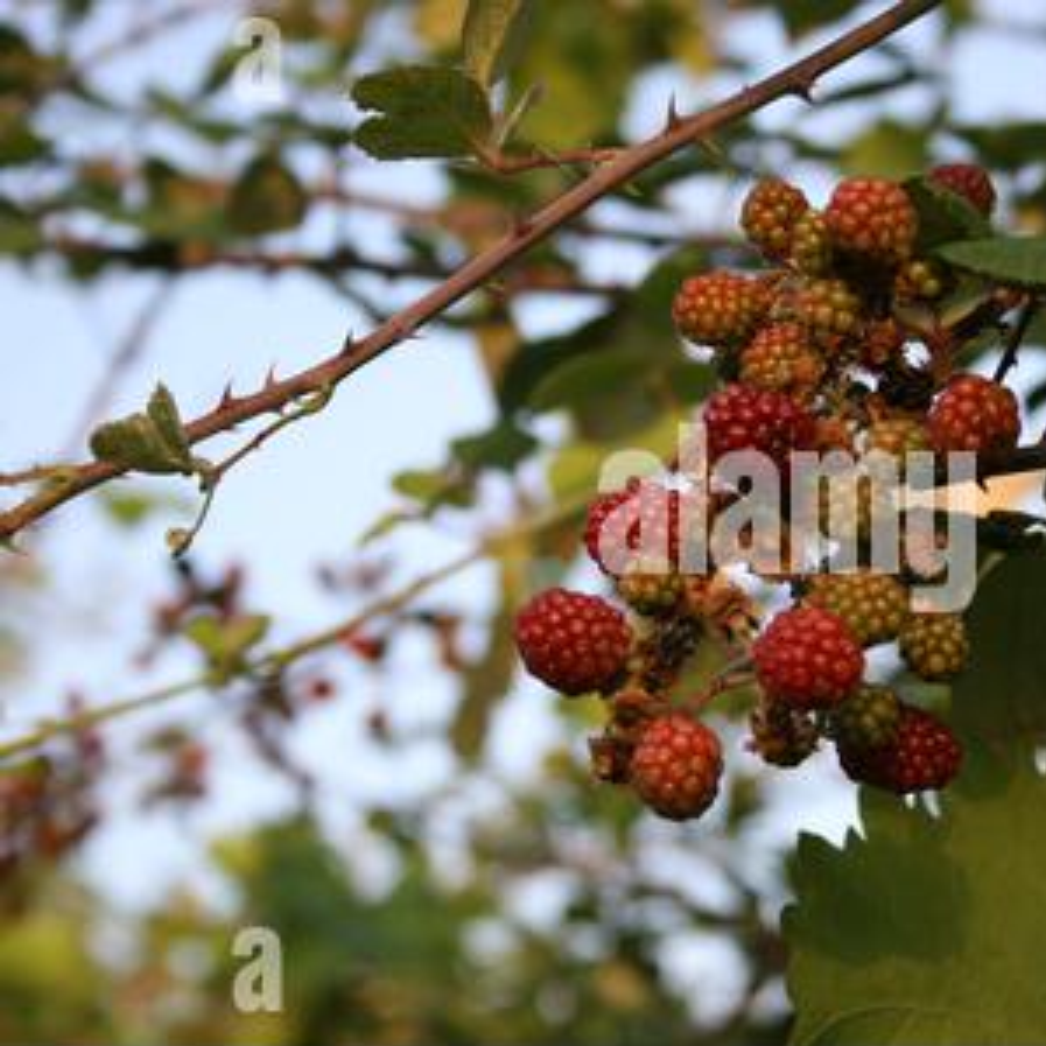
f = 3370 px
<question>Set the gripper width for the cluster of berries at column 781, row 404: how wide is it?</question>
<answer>Around 4.4 cm across.</answer>
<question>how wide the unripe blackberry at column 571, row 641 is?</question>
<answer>Close to 1.4 cm.</answer>
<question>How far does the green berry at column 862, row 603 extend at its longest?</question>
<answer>Approximately 1.2 cm.</answer>
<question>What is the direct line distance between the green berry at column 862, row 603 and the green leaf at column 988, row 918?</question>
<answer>Just about 9.1 cm.</answer>
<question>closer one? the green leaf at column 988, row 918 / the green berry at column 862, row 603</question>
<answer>The green berry is nearer the lens.</answer>
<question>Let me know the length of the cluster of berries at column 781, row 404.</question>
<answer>Looks like 7.7 cm.</answer>
